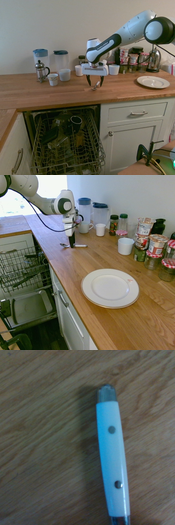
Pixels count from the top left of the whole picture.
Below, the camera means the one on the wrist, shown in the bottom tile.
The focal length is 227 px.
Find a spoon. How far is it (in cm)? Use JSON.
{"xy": [113, 457], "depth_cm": 14.3}
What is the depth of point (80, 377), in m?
0.16
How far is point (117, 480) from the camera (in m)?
0.14
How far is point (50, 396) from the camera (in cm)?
15.8
